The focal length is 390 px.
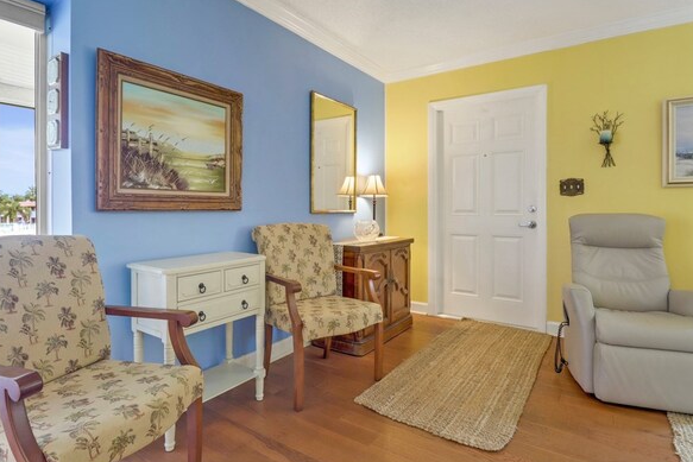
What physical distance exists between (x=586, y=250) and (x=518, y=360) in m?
0.91

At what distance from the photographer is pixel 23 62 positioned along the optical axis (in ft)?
6.07

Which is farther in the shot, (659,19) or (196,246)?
(659,19)

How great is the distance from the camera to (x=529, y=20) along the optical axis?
9.88ft

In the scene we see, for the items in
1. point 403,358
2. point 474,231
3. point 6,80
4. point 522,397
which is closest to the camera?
point 6,80

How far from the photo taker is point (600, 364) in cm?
216

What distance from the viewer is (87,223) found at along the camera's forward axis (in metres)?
1.83

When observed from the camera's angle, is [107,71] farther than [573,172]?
No

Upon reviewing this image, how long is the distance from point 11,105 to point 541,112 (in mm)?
3654

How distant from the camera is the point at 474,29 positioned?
312 cm

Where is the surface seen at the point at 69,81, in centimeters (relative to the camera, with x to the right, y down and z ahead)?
(-126, -68, 177)

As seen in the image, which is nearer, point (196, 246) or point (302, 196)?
point (196, 246)

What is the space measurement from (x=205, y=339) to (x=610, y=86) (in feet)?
11.7

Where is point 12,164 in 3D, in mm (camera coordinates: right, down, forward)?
(-1551, -309, 1804)

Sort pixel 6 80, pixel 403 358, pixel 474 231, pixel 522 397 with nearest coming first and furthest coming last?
pixel 6 80, pixel 522 397, pixel 403 358, pixel 474 231

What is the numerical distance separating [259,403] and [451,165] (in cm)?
283

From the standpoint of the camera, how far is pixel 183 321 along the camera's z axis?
4.86 feet

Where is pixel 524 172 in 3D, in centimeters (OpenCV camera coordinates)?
(160, -52, 354)

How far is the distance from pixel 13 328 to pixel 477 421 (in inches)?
79.0

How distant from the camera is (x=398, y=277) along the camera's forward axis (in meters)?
3.46

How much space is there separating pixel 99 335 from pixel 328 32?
271cm

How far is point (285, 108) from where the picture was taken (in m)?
2.90

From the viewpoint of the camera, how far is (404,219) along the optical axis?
13.6 feet
